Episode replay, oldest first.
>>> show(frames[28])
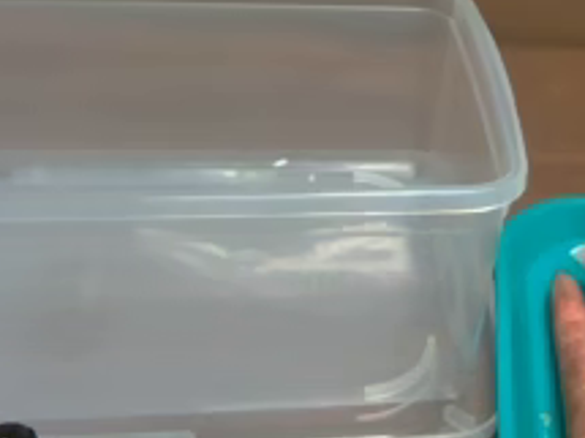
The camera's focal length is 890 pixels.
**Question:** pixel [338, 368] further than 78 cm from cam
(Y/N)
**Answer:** N

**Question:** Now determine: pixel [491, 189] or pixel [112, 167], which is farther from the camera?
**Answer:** pixel [112, 167]

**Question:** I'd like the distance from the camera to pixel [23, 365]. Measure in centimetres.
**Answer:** 34.9

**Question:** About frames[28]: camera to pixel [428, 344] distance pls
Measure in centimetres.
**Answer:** 34.7

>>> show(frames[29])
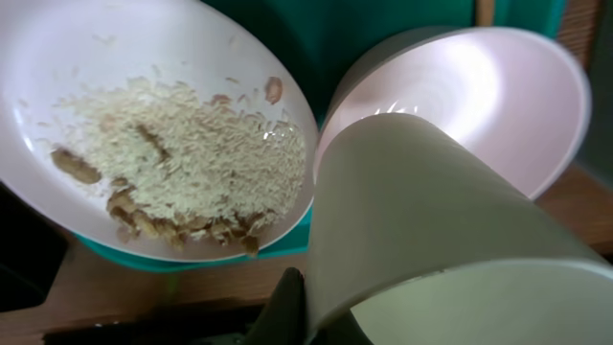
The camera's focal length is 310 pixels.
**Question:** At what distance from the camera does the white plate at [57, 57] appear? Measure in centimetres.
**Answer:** 14.8

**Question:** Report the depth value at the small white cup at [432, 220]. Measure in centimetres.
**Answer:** 6.7

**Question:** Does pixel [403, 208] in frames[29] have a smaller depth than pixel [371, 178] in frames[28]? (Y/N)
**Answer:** Y

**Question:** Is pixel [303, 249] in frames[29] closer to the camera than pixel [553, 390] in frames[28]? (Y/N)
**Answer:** Y

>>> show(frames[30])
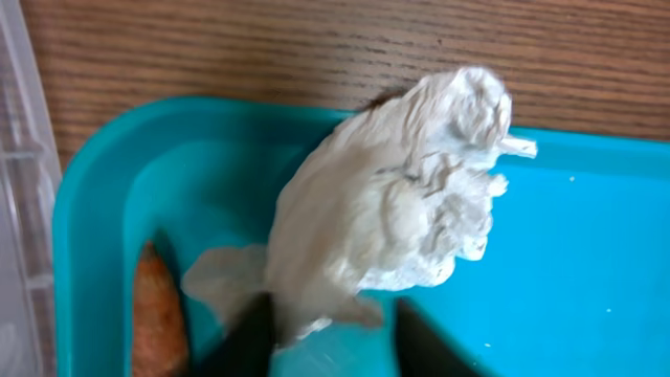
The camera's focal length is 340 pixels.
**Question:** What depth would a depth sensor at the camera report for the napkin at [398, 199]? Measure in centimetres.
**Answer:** 8.1

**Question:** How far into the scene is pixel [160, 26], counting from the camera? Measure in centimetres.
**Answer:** 12.0

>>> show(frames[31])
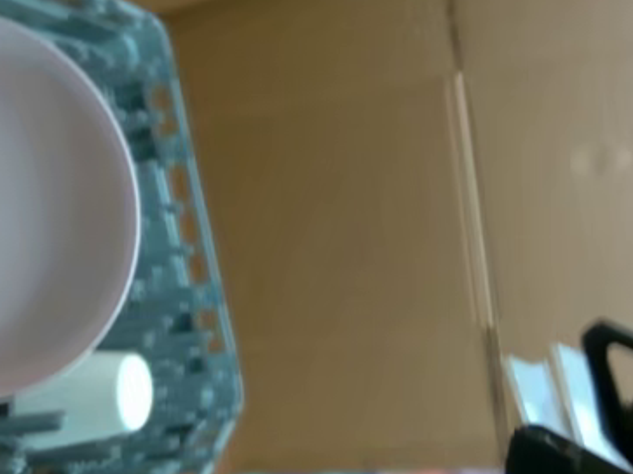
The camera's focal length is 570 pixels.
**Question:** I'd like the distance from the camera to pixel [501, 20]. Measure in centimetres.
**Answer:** 82.4

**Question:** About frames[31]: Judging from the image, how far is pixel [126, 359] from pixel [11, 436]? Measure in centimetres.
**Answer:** 9.1

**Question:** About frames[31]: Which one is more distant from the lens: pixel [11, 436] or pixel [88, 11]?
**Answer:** pixel [88, 11]

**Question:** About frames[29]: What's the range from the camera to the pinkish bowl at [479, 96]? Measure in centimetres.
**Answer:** 16.3

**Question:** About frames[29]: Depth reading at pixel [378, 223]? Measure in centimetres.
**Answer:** 7.4

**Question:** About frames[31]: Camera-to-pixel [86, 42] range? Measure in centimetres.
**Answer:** 57.7

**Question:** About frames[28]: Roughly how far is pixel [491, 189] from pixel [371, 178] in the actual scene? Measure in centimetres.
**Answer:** 18.7

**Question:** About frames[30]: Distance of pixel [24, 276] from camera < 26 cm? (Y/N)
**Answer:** Y

